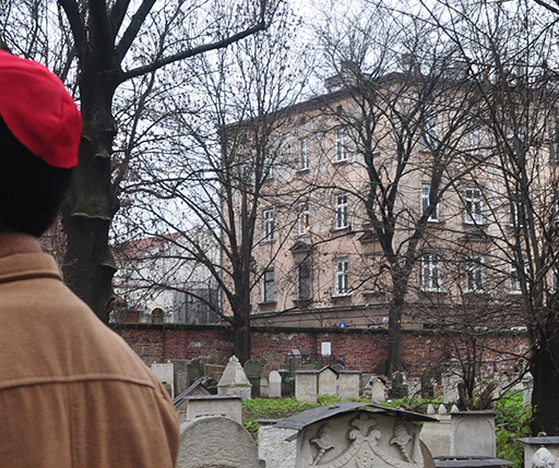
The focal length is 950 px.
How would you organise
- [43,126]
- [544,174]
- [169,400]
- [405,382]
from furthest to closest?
[405,382] → [544,174] → [169,400] → [43,126]

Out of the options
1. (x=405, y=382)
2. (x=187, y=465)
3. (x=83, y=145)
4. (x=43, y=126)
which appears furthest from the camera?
(x=405, y=382)

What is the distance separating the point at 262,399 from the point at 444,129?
9.03 meters

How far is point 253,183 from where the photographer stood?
29191 mm

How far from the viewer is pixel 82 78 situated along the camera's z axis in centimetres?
1218

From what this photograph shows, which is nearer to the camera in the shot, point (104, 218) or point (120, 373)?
point (120, 373)

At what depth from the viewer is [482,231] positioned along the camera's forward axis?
11.9 meters

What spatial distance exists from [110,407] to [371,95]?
25794mm

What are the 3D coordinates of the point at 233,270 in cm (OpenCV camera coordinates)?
(-150, 116, 3063)

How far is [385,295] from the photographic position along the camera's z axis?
77.7 feet

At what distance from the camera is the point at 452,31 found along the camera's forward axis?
435 inches

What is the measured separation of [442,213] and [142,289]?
36.4 ft

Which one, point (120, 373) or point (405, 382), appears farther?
point (405, 382)

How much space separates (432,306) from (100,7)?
745cm

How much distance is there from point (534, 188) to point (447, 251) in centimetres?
346

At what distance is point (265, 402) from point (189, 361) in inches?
299

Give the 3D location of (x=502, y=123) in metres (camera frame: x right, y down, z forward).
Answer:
(2.54, -1.25, 11.16)

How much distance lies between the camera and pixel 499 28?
11.5 m

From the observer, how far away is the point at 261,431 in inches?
479

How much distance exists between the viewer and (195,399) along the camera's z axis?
13432 millimetres

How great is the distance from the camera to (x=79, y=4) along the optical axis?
1275 centimetres

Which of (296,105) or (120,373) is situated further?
(296,105)

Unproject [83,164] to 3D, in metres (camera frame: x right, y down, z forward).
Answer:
(-2.41, -0.86, 11.61)
